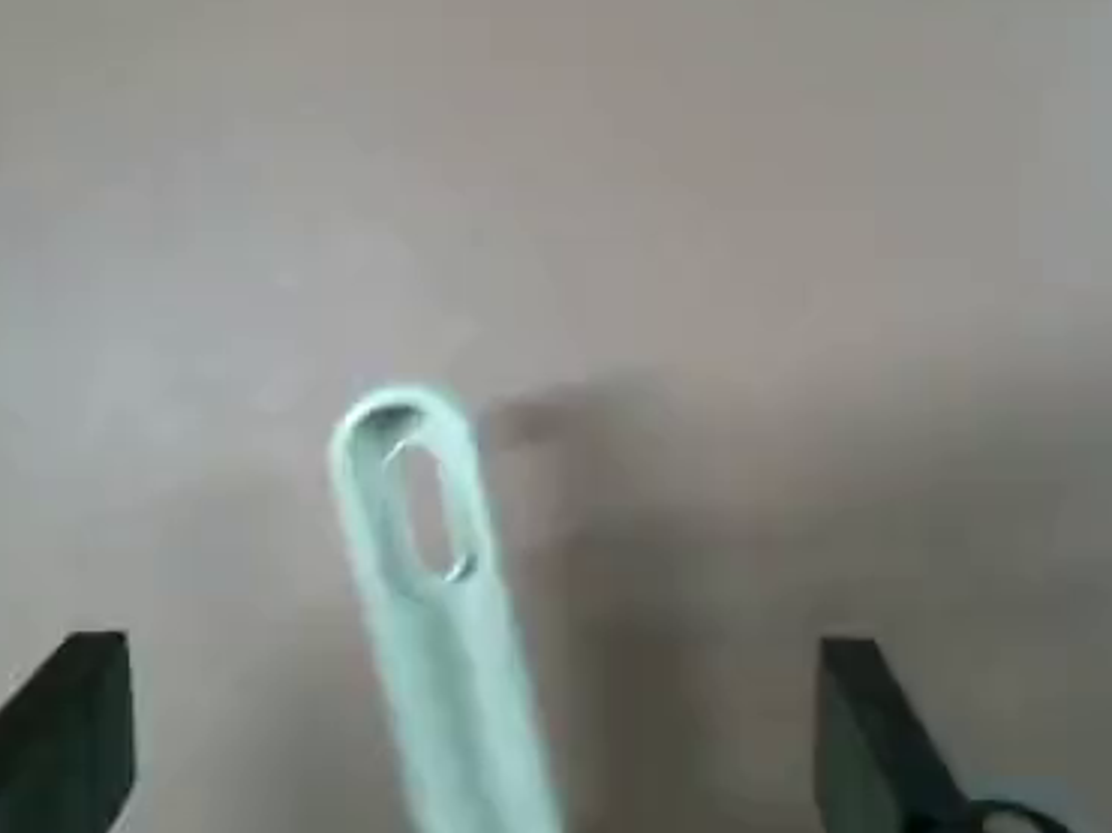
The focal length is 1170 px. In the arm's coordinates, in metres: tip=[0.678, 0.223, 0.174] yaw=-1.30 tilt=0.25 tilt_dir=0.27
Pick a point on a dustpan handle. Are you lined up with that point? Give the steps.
Dustpan handle: at (449, 648)
Going straight down, the gripper lands at: (524, 527)
Offset right in the picture: about -0.018 m
Offset up in the picture: about -0.026 m
Picture right, in the arm's axes = (cos(yaw), sin(yaw)) = (cos(-1.30), sin(-1.30)) = (0.267, -0.964)
Picture up, in the arm's axes = (-sin(yaw), cos(yaw)) = (0.964, 0.267)
Move = offset right * picture right + offset up * picture up = -0.018 * (0.267, -0.964) + (-0.026) * (0.964, 0.267) = (-0.030, 0.010) m
New position = tip + move = (0.678, 0.223) + (-0.030, 0.010) = (0.648, 0.233) m
Distance to move = sqrt((-0.030)^2 + 0.010^2) = 0.032 m
Lined up (within 0.02 m)? 0.032 >= 0.02, so no
